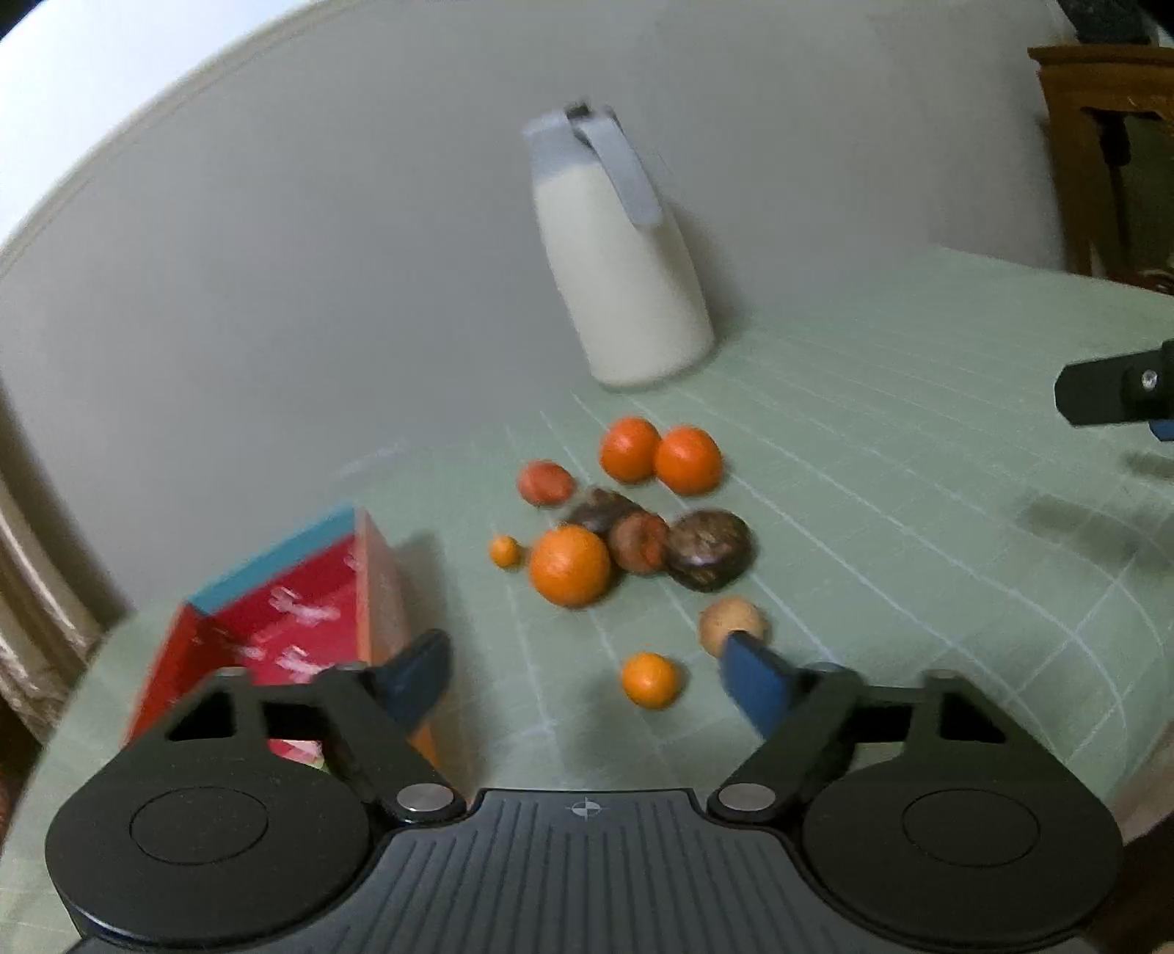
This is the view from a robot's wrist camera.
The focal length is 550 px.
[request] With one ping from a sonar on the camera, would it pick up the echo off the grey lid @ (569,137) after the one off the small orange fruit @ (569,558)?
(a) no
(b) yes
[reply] (b)
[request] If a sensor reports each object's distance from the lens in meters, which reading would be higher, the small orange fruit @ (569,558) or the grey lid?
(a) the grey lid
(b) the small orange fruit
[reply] (a)
